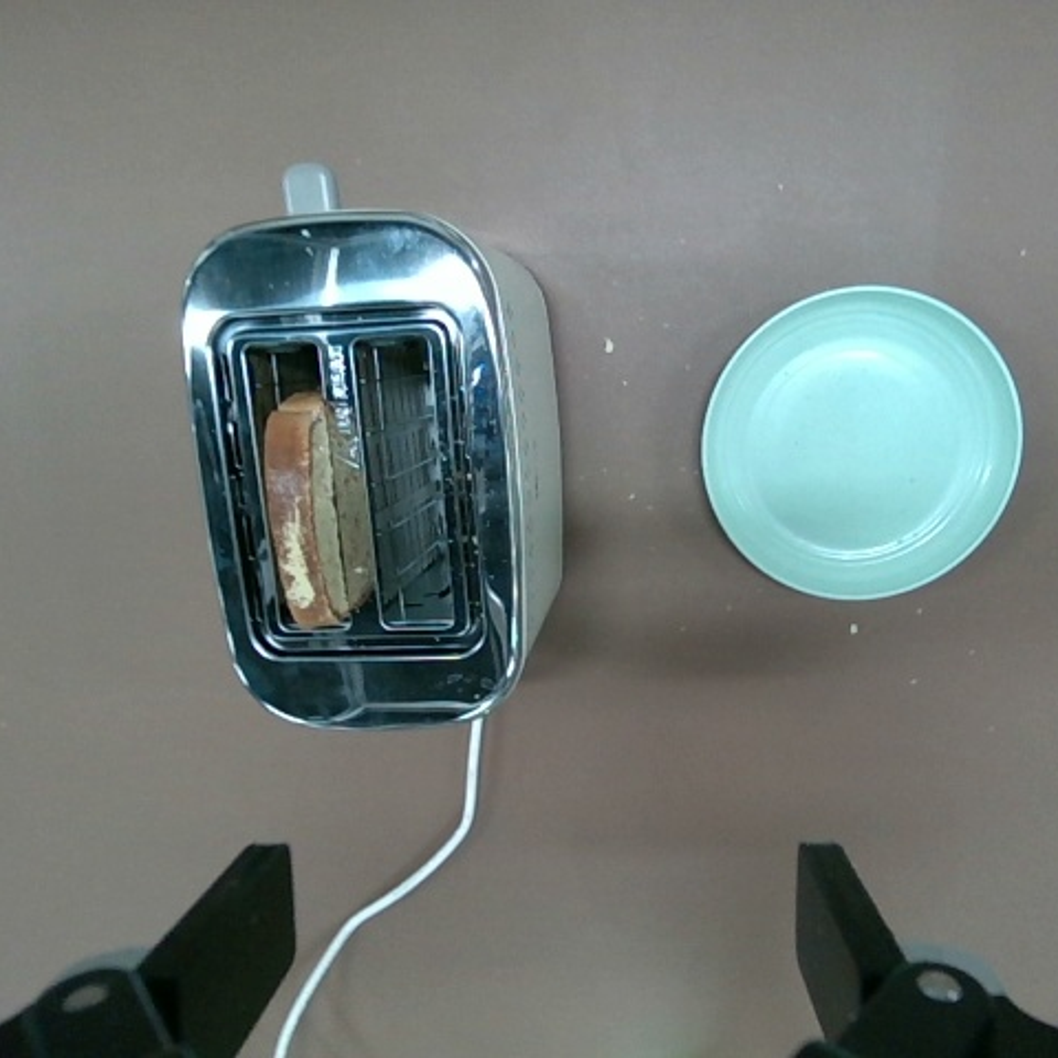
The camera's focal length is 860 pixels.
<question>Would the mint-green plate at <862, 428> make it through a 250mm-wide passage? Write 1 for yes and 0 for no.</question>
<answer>1</answer>
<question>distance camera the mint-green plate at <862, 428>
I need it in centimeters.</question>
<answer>Depth: 55.3cm.</answer>
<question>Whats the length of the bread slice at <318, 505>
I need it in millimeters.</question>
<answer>107mm or so.</answer>
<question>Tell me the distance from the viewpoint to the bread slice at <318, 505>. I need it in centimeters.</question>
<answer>It's roughly 37.0cm from the lens.</answer>
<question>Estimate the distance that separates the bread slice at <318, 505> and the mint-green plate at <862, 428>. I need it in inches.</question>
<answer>That's roughly 13.8in.</answer>
